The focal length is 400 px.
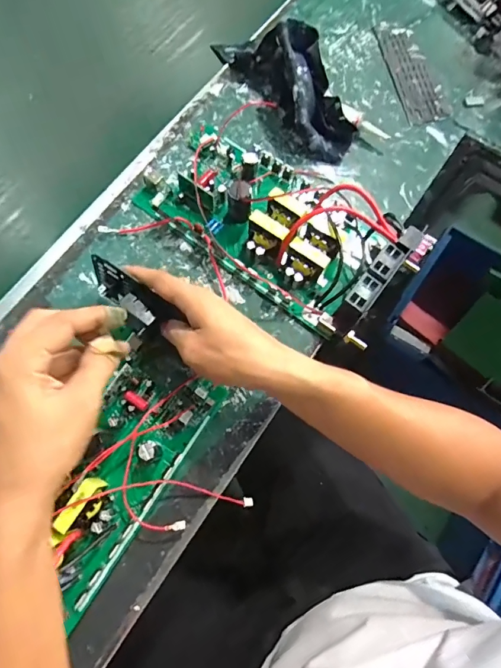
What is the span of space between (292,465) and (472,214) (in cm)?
104.7

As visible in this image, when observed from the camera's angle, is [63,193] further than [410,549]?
Yes

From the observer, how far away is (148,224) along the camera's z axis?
429 millimetres

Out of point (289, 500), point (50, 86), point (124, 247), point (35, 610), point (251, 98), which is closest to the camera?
point (35, 610)

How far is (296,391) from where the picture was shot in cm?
30.2

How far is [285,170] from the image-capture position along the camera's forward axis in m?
0.43

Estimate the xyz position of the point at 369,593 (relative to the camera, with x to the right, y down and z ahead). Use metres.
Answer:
(0.124, 0.270, 0.415)

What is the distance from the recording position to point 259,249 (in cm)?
39.8

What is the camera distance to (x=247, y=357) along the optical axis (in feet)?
0.96

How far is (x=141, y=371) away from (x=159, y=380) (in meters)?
0.02

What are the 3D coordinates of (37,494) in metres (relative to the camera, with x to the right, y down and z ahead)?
(-0.122, 0.092, 0.227)

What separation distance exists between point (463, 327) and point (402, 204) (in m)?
0.69

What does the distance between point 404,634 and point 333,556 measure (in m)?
0.20

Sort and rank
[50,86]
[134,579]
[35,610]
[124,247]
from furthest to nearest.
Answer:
[50,86] > [124,247] > [134,579] > [35,610]

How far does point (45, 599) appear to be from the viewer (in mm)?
235

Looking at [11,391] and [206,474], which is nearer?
[11,391]

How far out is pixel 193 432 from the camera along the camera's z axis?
1.212ft

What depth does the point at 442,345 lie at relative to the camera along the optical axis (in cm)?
97.7

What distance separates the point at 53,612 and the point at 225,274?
0.30 metres

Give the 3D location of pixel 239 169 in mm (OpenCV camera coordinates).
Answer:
(-12, -178, 433)

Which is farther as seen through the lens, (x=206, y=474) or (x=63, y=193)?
(x=63, y=193)

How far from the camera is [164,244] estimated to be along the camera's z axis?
42.3cm

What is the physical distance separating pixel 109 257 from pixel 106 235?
25 mm
